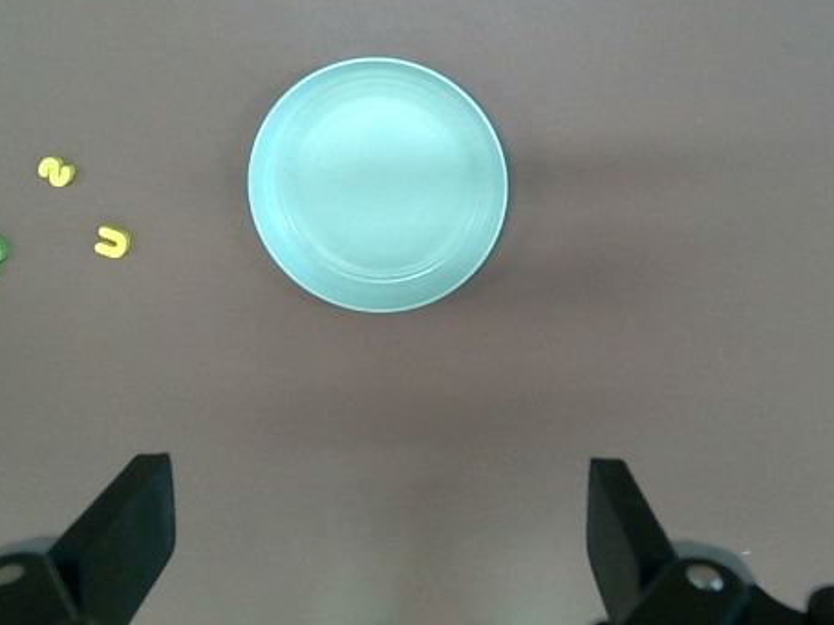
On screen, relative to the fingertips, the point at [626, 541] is lower.
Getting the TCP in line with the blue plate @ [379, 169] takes 29 millimetres left and 52 millimetres up.
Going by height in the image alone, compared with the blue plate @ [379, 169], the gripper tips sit lower.
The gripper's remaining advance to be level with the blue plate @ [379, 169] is 406 millimetres.
